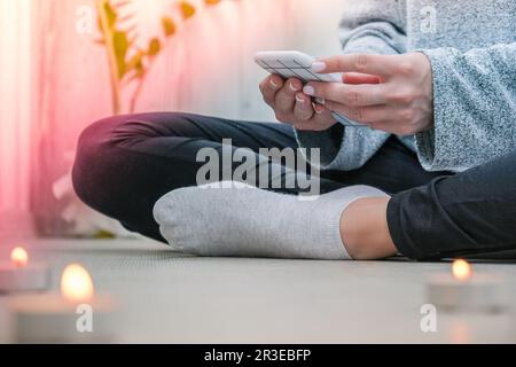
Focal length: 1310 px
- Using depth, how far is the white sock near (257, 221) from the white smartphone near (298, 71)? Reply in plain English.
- Around 0.6 feet.
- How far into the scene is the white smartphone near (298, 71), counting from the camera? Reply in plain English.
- Its depth is about 4.3 feet.
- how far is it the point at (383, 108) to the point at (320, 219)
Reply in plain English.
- My estimate is 0.5 feet.
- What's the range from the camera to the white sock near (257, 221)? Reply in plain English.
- The white sock near (257, 221) sits about 4.6 feet away.
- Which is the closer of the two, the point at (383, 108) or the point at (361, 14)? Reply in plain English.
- Should be the point at (383, 108).
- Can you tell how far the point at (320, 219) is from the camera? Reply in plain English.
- I'd say 4.5 feet.
